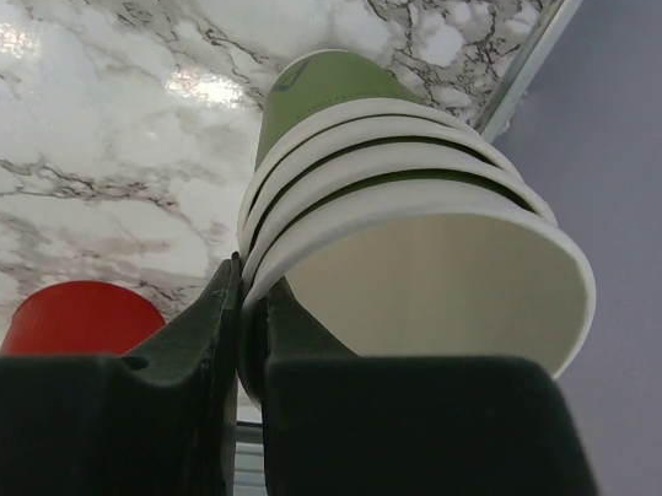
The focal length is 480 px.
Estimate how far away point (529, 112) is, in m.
0.30
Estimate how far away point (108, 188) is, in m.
0.28
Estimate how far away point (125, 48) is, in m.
0.23
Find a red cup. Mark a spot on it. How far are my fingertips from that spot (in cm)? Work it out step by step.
Where the fingertips would meet: pixel (252, 267), depth ≈ 14.9 cm
Red cup: pixel (74, 317), depth ≈ 28.8 cm
Forward = object depth − fingertip depth = 28.8 − 14.9 = 13.9 cm
Right of the fingertips ≈ -11.3 cm
Down from the fingertips ≈ 4.9 cm
Straight-line distance = √(forward² + right² + down²) = √(13.9² + (-11.3)² + 4.9²) = 18.6 cm
